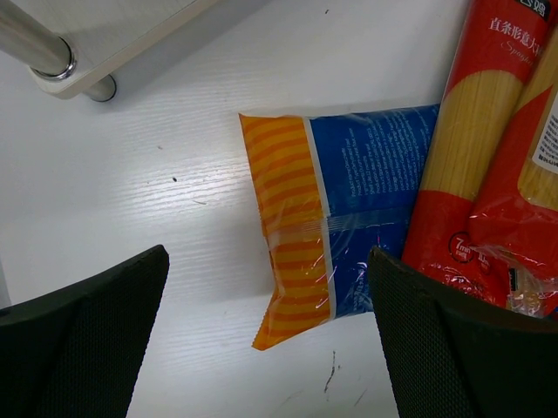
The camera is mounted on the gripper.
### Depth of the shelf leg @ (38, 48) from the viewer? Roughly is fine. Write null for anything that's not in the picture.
8in.

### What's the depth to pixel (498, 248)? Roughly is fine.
8in.

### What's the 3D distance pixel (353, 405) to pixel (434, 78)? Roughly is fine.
12in.

